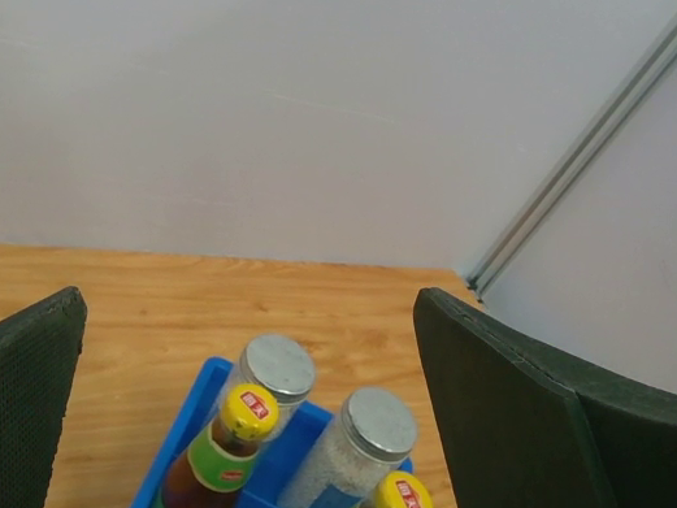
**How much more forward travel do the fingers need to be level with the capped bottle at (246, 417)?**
around 1.5 in

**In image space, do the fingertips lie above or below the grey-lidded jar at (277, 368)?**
above

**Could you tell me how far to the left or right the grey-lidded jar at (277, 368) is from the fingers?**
right: 0.6 in

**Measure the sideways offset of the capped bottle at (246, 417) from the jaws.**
left: 0.2 in

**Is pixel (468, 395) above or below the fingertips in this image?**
below

